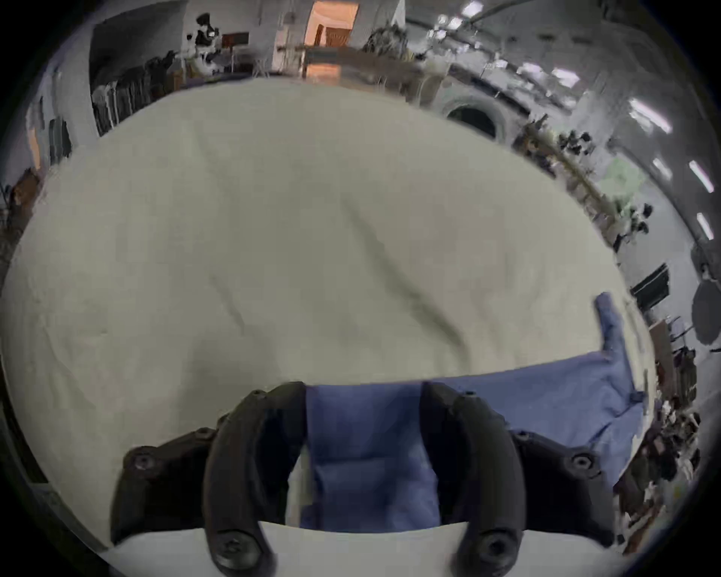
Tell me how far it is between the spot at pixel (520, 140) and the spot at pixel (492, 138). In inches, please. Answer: They're about 8.9 in apart.
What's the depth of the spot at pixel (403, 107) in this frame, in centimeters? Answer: That's 49.5 cm.
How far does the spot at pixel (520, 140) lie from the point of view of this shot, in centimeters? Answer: The depth is 93.6 cm.
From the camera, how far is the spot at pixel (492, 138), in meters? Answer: The depth is 0.983 m.
